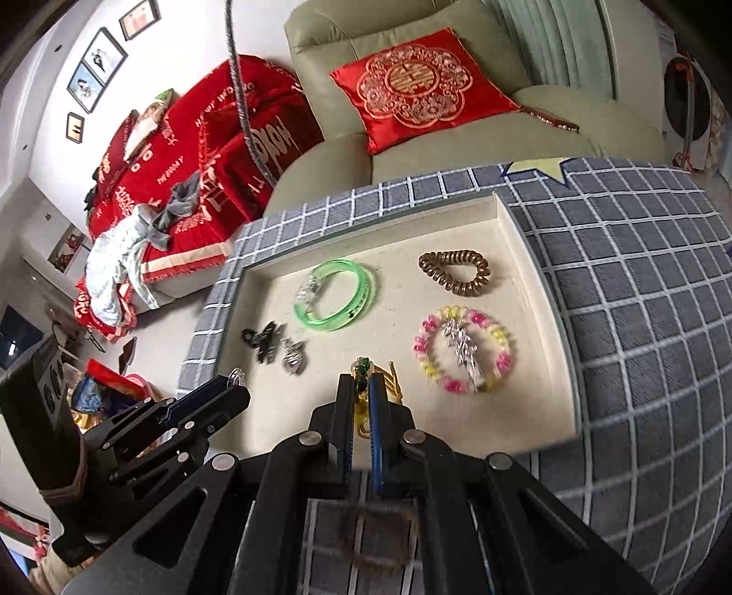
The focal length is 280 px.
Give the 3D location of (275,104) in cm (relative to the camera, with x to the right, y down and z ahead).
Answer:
(-36.1, -90.2, 93.7)

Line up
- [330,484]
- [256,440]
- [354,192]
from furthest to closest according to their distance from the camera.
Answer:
[354,192] → [256,440] → [330,484]

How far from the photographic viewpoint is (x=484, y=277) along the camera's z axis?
0.667 ft

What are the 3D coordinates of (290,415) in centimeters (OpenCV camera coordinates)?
(-5.8, 8.8, 22.6)

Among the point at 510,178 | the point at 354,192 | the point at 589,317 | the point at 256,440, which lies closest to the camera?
the point at 589,317

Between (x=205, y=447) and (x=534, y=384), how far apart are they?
0.21 metres

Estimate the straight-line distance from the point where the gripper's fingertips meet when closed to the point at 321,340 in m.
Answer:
0.13

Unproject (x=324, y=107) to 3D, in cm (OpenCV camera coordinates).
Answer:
(-11.8, -70.8, 77.8)

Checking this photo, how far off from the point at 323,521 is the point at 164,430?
0.14 metres

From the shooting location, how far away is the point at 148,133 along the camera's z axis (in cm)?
103.5

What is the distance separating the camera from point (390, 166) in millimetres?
576

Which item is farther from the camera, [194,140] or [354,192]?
[194,140]

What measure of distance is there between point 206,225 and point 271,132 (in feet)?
1.40

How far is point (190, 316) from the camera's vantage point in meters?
1.50

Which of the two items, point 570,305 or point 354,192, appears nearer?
point 570,305

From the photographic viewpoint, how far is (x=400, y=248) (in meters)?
0.27

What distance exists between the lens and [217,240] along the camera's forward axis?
2.983ft

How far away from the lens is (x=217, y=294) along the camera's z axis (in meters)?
0.38

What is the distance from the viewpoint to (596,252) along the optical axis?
17.9 cm

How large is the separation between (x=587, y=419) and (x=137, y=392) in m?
1.06

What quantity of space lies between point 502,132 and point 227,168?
0.72 metres

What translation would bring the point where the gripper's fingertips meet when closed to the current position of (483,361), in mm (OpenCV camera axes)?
(87, -2, 53)

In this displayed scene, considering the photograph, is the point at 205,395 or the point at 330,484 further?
the point at 205,395

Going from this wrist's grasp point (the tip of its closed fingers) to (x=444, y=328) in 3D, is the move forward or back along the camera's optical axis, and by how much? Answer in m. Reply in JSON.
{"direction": "forward", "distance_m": 0.079}

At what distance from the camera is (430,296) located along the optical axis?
228mm

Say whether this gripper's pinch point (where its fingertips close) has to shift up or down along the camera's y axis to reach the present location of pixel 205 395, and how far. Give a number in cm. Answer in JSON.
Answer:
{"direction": "down", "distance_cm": 2.1}

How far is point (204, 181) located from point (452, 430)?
2.937 ft
